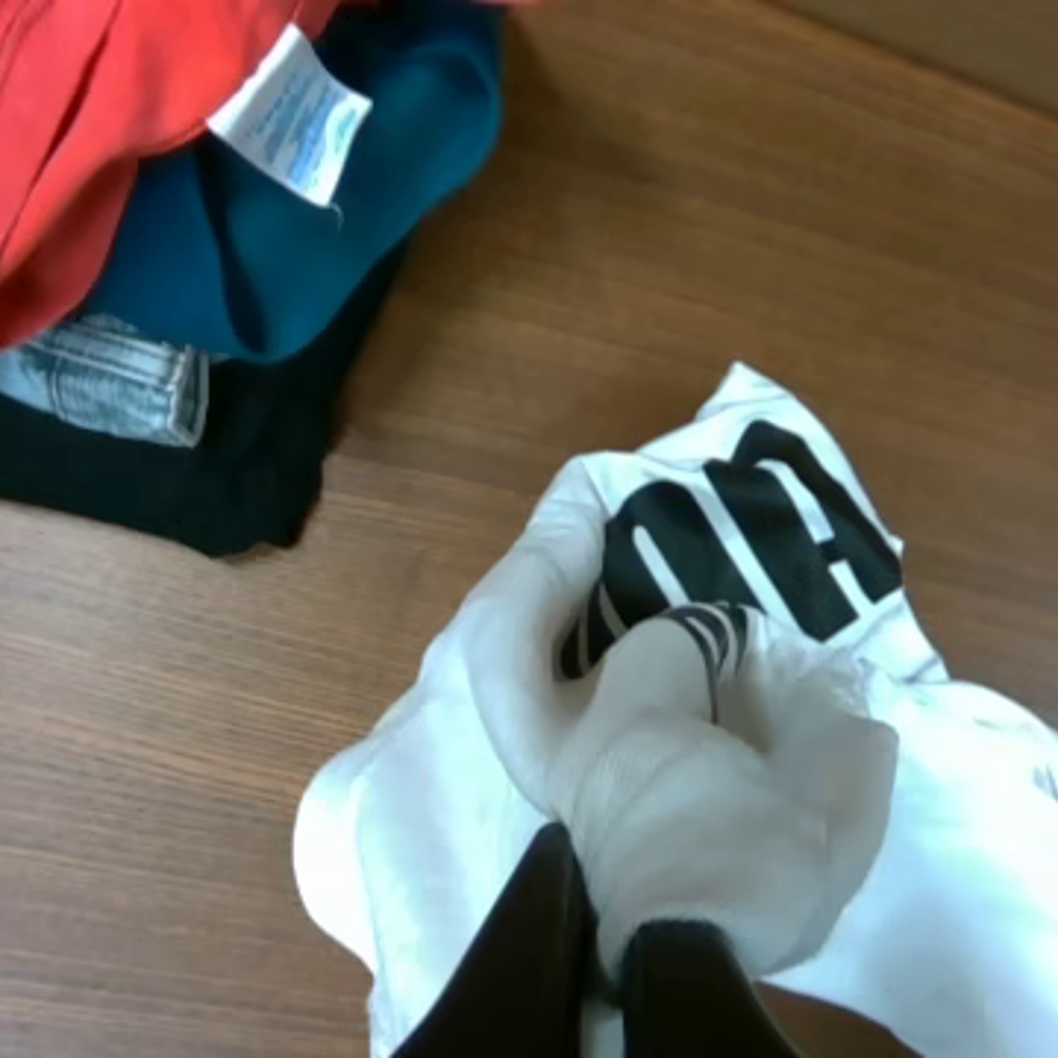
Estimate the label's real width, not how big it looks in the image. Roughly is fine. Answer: 3 centimetres
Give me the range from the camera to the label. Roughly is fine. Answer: 26 centimetres
